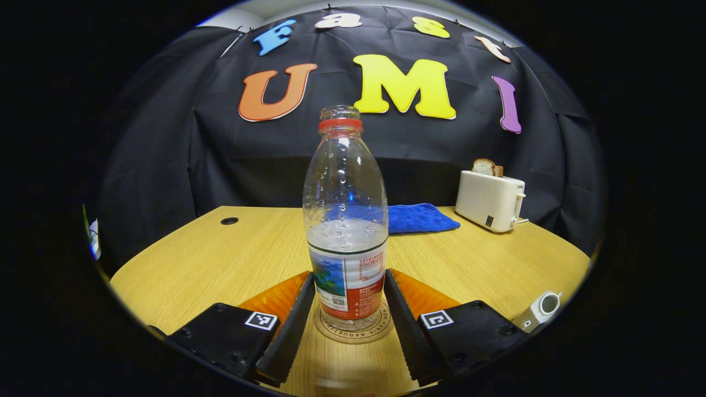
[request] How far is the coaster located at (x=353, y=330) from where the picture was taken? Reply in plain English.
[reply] It's roughly 12.9 centimeters from the lens.
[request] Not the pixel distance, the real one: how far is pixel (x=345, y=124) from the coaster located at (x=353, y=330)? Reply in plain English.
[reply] I get 19.9 centimeters.
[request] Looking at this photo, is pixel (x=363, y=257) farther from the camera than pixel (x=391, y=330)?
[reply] no
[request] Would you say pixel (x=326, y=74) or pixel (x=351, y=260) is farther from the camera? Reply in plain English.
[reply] Pixel (x=326, y=74), it's more distant.
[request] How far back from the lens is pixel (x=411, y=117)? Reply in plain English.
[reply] Pixel (x=411, y=117) sits about 50.0 centimeters away.
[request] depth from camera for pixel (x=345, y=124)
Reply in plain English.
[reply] Close to 10.1 centimeters.
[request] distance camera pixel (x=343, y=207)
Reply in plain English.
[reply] Maybe 10.1 centimeters.
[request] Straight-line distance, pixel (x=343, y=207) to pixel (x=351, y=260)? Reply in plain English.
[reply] My estimate is 3.7 centimeters.
